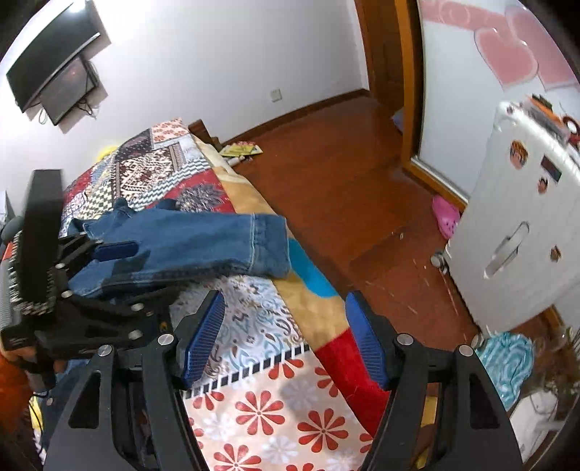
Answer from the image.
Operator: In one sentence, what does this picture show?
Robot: A black gripper reaches over a bed with a colourful patchwork cover and a pair of jeans on it, in a room with a reddish-brown floor and a white appliance on the right.
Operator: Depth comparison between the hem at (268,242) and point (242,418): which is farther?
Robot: The hem at (268,242).
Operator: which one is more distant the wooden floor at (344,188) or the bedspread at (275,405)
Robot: The wooden floor.
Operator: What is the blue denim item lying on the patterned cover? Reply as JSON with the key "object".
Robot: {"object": "jeans"}
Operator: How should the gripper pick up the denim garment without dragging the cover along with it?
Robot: Pinch only a raised fold of the denim and lift it slowly straight up.
